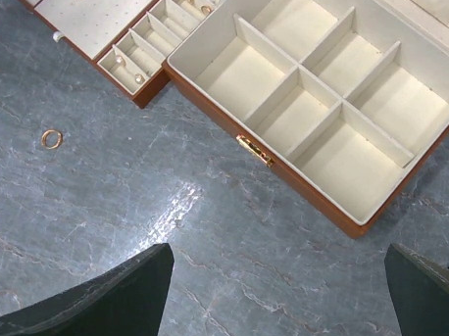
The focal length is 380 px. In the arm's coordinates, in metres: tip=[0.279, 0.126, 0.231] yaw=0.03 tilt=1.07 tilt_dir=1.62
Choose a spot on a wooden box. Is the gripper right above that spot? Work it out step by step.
Wooden box: pixel (339, 70)
Going straight down, the gripper lands at: (286, 268)
Offset right in the picture ≈ 0.056 m
Offset up in the picture ≈ 0.197 m
Picture right, in the arm's axes = (cos(yaw), sin(yaw)) = (cos(0.03), sin(0.03)) = (1.000, 0.030)
Picture up, in the arm's axes = (-sin(yaw), cos(yaw)) = (-0.030, 1.000)
Move = offset right × picture right + offset up × picture up = 0.056 × (1.000, 0.030) + 0.197 × (-0.030, 1.000) = (0.050, 0.199) m
Target = tip + move = (0.279, 0.126) + (0.050, 0.199) = (0.329, 0.325) m
Distance to move = √(0.050² + 0.199²) = 0.205 m
Lined up (within 0.02 m)? 0.205 ≥ 0.02, so no
